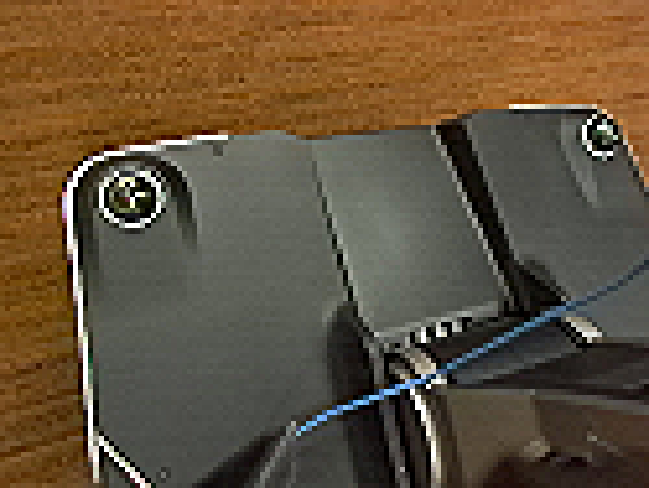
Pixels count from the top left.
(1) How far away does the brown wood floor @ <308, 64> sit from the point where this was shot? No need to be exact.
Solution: 750 millimetres.
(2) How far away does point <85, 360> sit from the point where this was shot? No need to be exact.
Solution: 400 millimetres.
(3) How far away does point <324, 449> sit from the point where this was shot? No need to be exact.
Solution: 380 millimetres.
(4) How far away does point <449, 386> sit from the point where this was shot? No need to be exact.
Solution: 329 millimetres.
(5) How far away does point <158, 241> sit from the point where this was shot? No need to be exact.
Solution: 433 millimetres.
